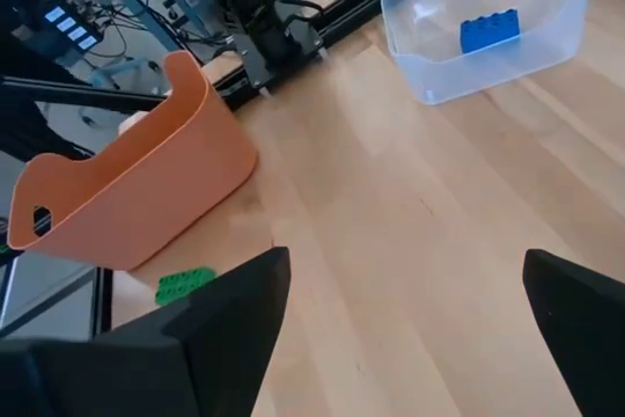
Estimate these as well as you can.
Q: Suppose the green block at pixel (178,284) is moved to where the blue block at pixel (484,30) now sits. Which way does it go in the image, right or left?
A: right
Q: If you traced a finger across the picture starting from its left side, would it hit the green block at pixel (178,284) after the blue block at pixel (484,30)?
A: no
